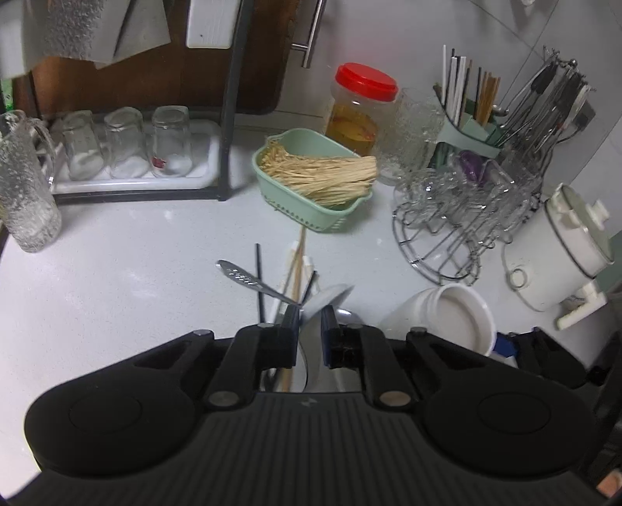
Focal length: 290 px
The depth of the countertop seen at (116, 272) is 10.3 in.
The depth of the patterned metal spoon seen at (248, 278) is 12.1 in.
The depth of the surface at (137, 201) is 12.7 in.
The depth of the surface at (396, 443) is 1.8 in.
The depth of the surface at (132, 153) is 12.5 in.
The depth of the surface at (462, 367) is 2.9 in.
